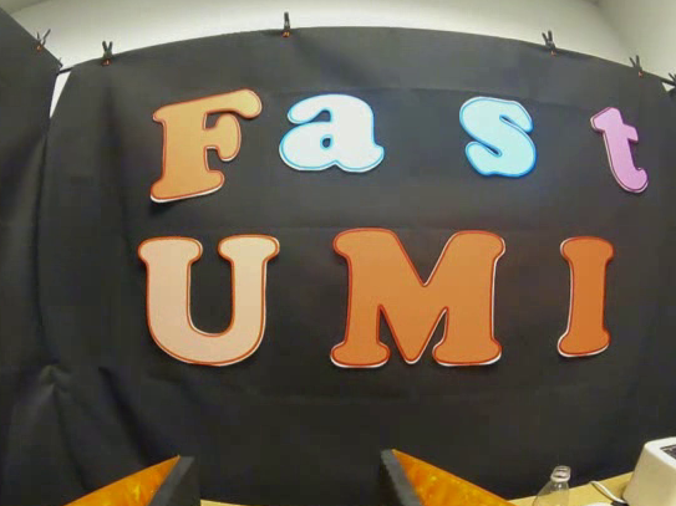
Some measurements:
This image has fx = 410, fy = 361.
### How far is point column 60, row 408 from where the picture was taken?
25.3 inches

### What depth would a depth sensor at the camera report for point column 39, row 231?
29.7 inches

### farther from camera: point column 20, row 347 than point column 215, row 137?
No

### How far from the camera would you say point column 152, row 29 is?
39.1 inches

